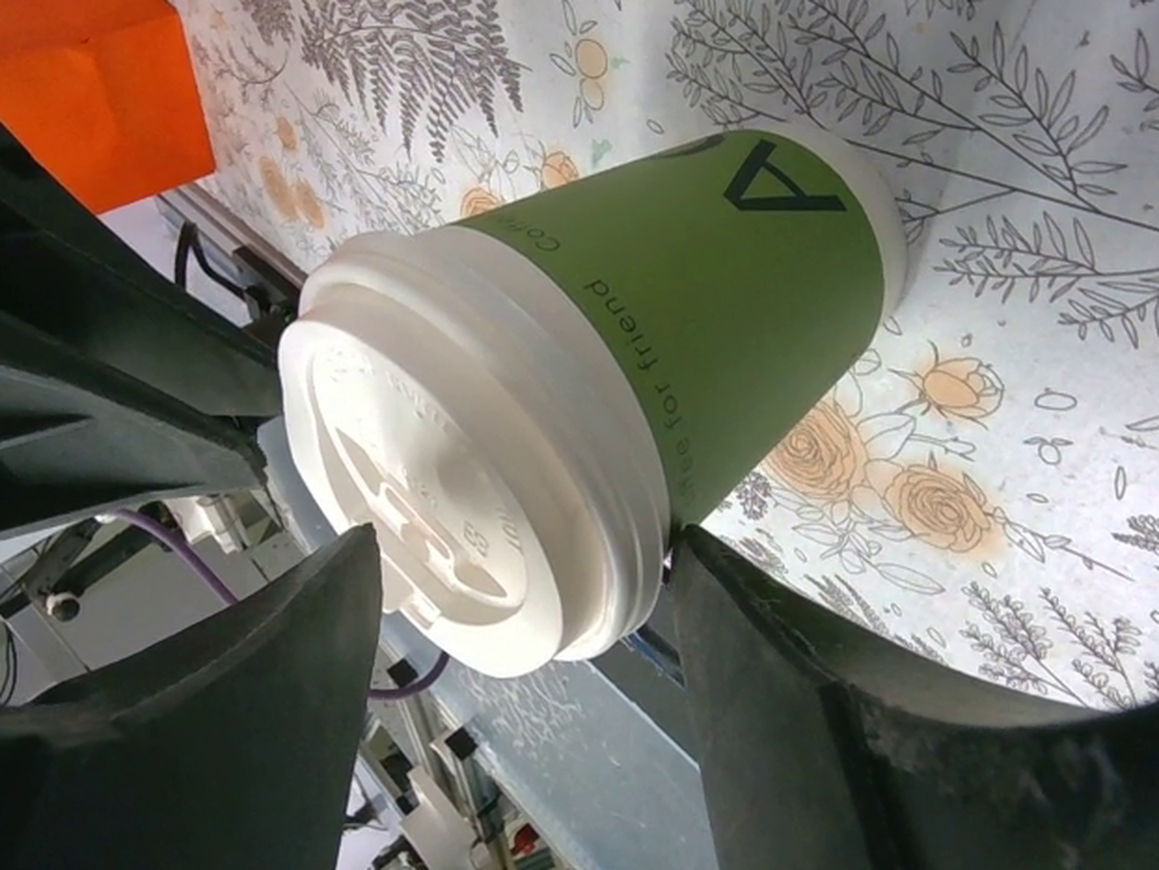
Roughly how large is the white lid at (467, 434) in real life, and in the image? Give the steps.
Real size ≈ 8.1 cm
Opposite edges: (348, 245), (602, 648)
Apparent size = √((602 − 348)² + (648 − 245)²) = 476 px
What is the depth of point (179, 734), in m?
0.065
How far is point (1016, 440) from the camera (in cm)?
18.7
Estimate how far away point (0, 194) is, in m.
0.172
